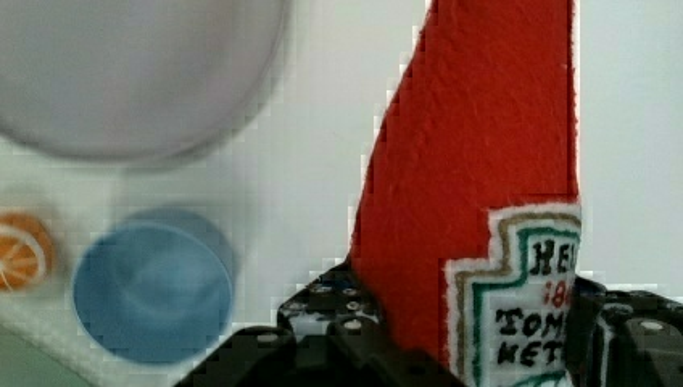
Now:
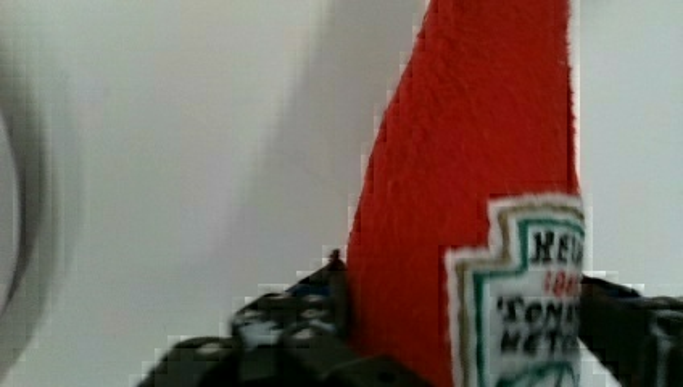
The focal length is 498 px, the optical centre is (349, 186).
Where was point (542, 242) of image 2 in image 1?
moved
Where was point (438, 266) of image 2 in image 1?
moved
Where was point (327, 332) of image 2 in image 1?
on the gripper
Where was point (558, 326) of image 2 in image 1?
moved
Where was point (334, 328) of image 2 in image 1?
on the gripper
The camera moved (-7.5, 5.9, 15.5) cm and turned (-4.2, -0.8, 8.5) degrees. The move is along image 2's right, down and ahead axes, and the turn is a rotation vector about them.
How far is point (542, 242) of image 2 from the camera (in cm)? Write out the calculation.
Match in image 1: it moved, so can't triangulate
Depth by eye ≈ 13.1 cm
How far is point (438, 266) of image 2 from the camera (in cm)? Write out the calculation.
Match in image 1: it moved, so can't triangulate
Depth by eye ≈ 13.1 cm
